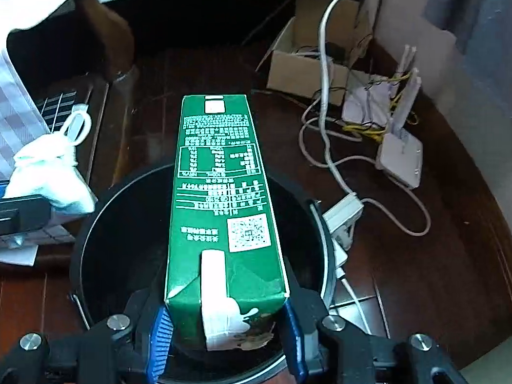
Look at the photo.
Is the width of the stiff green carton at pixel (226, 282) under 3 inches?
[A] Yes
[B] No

[A]

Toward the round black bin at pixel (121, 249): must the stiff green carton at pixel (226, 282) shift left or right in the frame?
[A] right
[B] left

[B]

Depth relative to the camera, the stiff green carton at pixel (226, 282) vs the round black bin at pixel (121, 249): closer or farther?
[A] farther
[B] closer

[B]

